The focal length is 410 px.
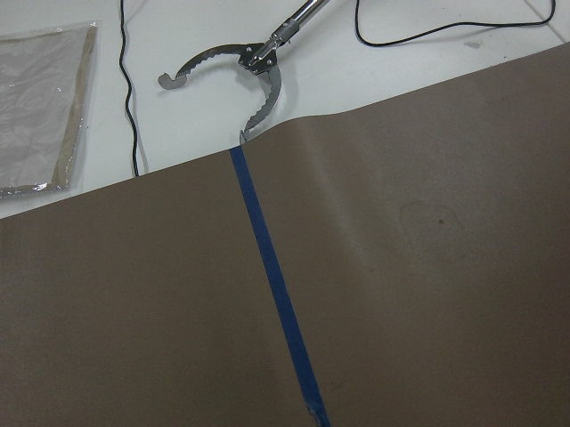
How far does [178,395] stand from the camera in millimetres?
255

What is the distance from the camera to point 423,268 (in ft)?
0.902

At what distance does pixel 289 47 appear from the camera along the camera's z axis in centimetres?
54.0

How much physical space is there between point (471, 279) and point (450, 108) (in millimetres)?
145

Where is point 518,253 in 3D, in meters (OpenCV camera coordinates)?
(0.154, 0.025, 0.273)

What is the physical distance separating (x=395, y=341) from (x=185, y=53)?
462mm

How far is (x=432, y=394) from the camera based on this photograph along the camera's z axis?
240mm

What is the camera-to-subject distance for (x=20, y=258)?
0.313 metres

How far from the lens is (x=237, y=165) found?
329mm

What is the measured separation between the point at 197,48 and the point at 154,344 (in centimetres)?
42.0

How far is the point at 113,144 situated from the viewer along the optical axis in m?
0.491

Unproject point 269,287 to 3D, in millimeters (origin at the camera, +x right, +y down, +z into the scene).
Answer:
(-11, 49, 281)

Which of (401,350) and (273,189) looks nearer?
(401,350)

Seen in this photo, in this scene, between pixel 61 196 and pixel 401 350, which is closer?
pixel 401 350

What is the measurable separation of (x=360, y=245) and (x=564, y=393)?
0.143 m

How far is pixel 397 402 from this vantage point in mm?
240

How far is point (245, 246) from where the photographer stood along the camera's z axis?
297 mm

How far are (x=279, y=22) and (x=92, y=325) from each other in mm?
453

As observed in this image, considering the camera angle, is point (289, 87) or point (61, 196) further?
point (289, 87)

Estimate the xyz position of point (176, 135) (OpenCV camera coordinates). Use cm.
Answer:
(-12.8, -9.5, 48.7)

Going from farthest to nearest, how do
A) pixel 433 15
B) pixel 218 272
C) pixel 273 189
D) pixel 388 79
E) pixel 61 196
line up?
pixel 433 15 > pixel 388 79 > pixel 61 196 > pixel 273 189 > pixel 218 272

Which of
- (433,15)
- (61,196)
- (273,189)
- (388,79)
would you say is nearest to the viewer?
(273,189)

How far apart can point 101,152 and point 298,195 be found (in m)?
0.295
